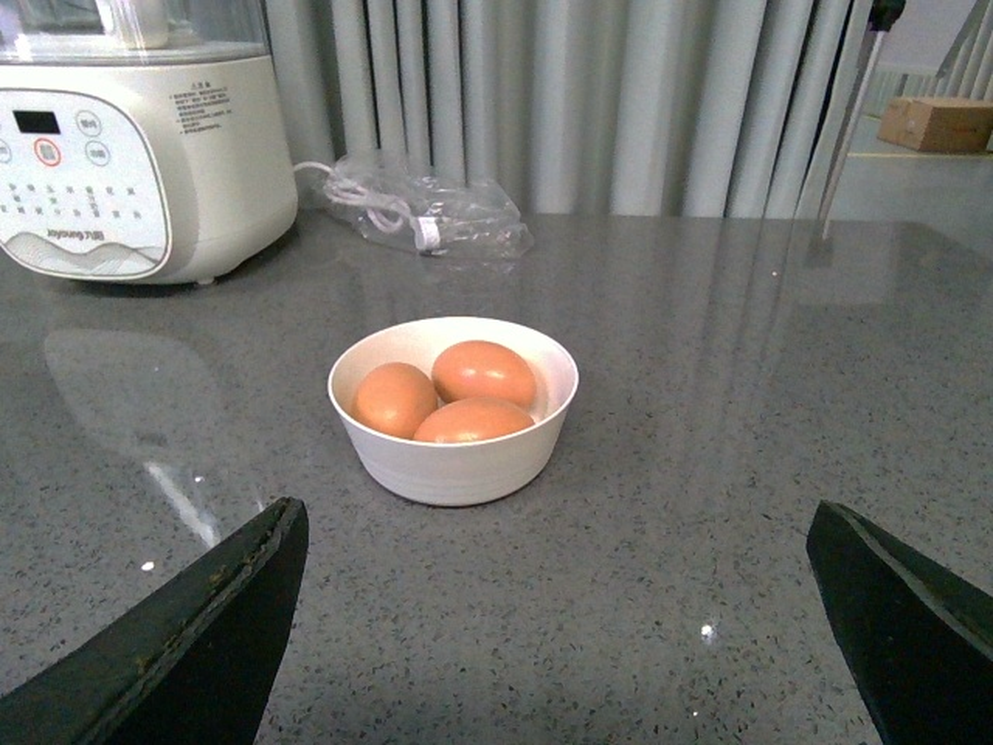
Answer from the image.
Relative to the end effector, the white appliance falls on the left.
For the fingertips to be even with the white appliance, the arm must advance 14.2 inches.
